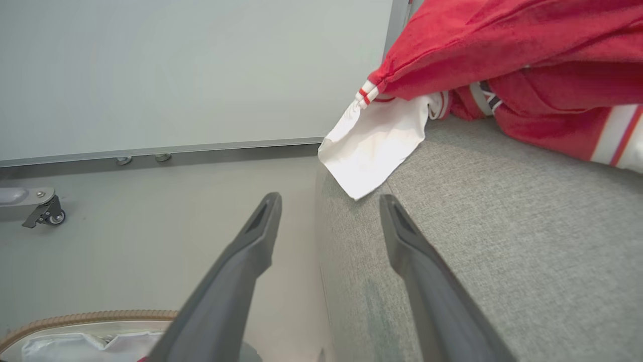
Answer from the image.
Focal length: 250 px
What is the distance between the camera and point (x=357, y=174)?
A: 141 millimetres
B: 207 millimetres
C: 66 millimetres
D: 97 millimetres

B: 207 millimetres

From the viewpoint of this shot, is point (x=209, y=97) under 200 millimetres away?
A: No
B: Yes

A: No

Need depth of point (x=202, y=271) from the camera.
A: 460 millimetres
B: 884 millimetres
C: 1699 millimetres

A: 460 millimetres

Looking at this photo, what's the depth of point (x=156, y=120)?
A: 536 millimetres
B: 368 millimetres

A: 536 millimetres

